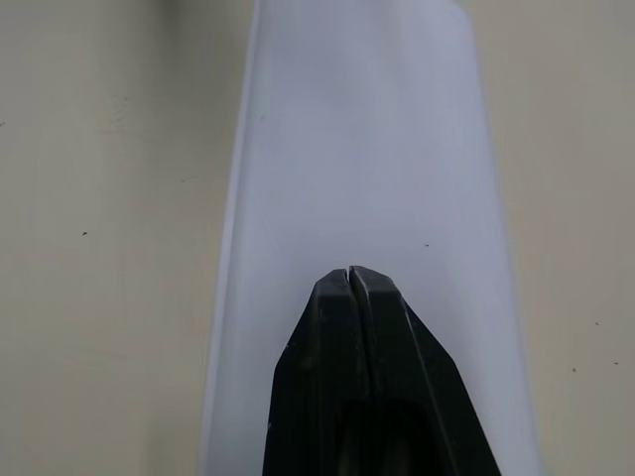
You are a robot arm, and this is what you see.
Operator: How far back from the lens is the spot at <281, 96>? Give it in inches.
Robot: around 5.1in
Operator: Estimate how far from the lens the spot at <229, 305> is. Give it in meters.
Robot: around 0.101m
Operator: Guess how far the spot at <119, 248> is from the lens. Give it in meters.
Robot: around 0.111m
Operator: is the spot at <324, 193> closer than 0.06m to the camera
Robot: no
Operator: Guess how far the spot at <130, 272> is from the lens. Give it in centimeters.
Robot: around 10.8cm
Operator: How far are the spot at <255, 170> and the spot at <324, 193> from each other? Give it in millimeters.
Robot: around 23mm
